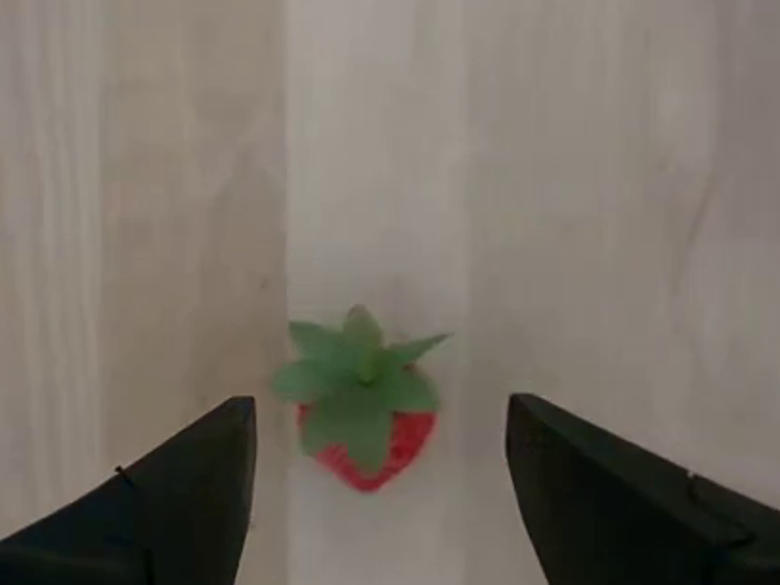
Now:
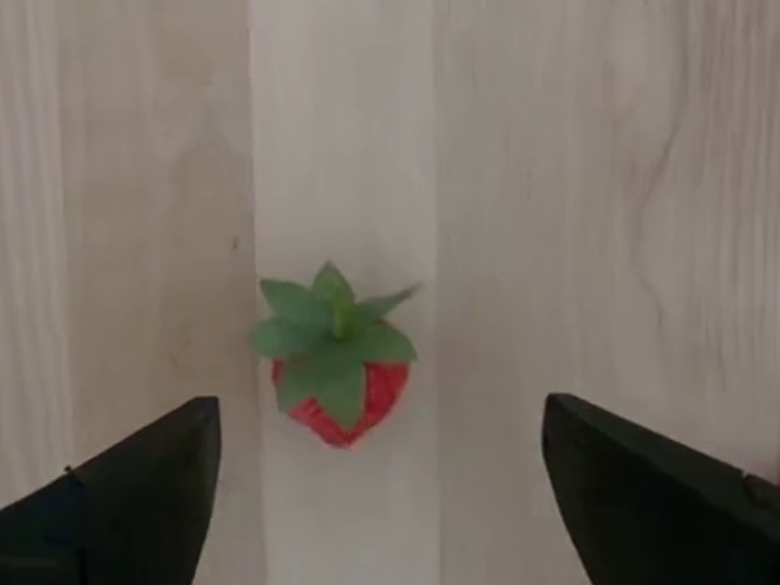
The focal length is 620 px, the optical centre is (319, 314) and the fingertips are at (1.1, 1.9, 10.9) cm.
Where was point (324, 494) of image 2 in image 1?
[346, 538]
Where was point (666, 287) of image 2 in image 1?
[707, 329]
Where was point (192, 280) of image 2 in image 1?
[222, 318]
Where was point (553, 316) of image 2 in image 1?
[587, 359]
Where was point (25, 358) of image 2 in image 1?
[58, 388]
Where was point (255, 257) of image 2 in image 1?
[286, 295]
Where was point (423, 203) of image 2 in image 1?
[455, 245]
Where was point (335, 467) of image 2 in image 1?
[359, 512]
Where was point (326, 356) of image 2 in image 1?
[352, 400]
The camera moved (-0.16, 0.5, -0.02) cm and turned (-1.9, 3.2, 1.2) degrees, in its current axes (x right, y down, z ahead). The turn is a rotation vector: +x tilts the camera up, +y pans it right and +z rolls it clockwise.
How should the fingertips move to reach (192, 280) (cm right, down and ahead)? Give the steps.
Same point in image 1: (222, 318)
Lens distortion: small
Corrected for the turn = (222, 318) rotated by (1.9, -3.2, -1.2) degrees = (186, 300)
Parallax in y = 300 - 280 = 20 px
Pixels from centre = 300 - 314 = -14 px
Depth = (focal length × move down - pixels from centre × move ahead) / parallax = (620 × 0.5 - (-14) × (-0.02)) / 20 = (310 - 0.28) / 20 = 309.72 / 20 = 15.5 cm
Right of the camera = (x - centre x) × depth / focal length = (192 - 319) × 15.5 / 620 = -3.2 cm
Down from the camera = (y - centre y) × depth / focal length = (280 - 314) × 15.5 / 620 = -0.8 cm
Offset = (right, down, depth) - fingertips = (-3.2, -0.8, 15.5) - (1.1, 1.9, 10.9) = (-4.3, -2.7, 4.6) cm
Would the fingertips close on that exact spot? no
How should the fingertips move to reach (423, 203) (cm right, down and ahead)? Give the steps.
Same point in image 1: (455, 245)
Lens distortion: small
Corrected for the turn = (455, 245) rotated by (1.9, -3.2, -1.2) degrees = (418, 222)
Parallax in y = 222 - 203 = 19 px
Pixels from centre = 222 - 314 = -92 px
Depth = (focal length × move down - pixels from centre × move ahead) / parallax = (620 × 0.5 - (-92) × (-0.02)) / 19 = (310 - 1.84) / 19 = 308.16 / 19 = 16.2 cm
Right of the camera = (x - centre x) × depth / focal length = (423 - 319) × 16.2 / 620 = 2.7 cm
Down from the camera = (y - centre y) × depth / focal length = (203 - 314) × 16.2 / 620 = -2.9 cm
Offset = (right, down, depth) - fingertips = (2.7, -2.9, 16.2) - (1.1, 1.9, 10.9) = (1.6, -4.8, 5.3) cm
Would the fingertips close on that exact spot? no
